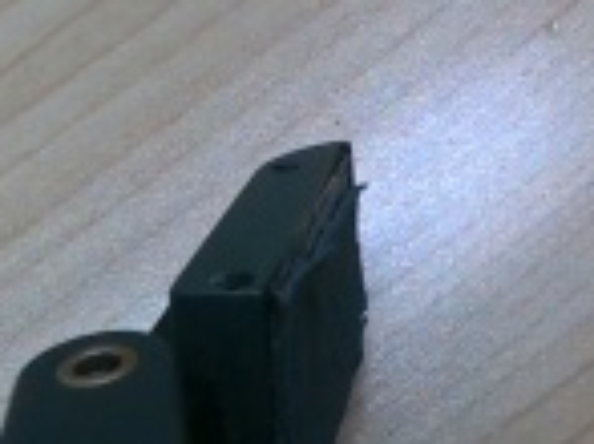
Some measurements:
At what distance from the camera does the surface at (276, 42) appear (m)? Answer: 0.132 m
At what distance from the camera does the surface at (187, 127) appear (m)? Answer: 0.128 m
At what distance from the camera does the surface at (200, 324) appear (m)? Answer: 0.077 m
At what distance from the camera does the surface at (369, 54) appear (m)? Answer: 0.131 m
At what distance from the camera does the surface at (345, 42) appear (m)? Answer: 0.132 m
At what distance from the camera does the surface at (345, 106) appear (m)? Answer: 0.128 m
